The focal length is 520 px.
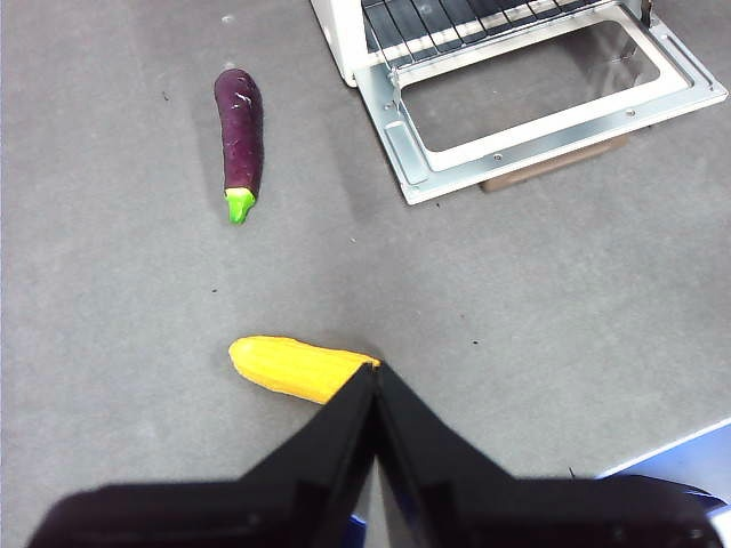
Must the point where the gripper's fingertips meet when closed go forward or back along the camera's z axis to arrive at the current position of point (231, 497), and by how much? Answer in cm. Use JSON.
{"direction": "back", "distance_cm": 6.8}

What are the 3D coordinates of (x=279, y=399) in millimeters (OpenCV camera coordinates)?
(-78, 102, 426)

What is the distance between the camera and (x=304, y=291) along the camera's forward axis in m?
0.463

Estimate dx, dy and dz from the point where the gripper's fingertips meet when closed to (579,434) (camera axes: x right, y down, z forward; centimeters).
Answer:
(15.4, 9.1, 26.9)

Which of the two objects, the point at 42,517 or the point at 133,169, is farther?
the point at 133,169

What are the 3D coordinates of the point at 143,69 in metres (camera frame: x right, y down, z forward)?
(-0.264, -0.236, 0.598)

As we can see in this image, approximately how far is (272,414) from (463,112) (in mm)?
343

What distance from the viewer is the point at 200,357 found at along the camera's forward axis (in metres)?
0.448

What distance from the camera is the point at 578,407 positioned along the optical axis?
0.399 meters

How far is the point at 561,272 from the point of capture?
444 millimetres

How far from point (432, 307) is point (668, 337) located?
18.7 centimetres

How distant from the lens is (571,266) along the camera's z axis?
1.460 feet

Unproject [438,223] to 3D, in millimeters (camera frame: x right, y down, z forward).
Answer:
(59, -47, 476)

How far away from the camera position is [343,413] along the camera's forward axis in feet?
0.329

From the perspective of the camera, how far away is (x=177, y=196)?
0.519m

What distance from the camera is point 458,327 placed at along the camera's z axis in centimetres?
43.5

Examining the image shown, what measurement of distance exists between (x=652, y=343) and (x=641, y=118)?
0.187 m

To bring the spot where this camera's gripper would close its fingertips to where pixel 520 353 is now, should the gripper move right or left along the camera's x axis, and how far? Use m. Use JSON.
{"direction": "right", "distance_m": 0.117}

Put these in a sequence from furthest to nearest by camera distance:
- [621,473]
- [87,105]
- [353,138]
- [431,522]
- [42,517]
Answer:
[87,105] > [353,138] > [42,517] > [621,473] > [431,522]

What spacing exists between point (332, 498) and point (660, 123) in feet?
1.740

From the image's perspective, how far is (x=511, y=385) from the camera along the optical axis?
41.1cm

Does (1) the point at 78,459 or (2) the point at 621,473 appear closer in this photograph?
(2) the point at 621,473

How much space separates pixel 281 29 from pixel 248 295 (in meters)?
0.331

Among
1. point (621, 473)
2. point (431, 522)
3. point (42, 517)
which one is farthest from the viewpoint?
point (42, 517)

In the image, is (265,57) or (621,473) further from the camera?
(265,57)

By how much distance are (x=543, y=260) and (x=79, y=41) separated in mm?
597

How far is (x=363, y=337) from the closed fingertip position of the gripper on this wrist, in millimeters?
317
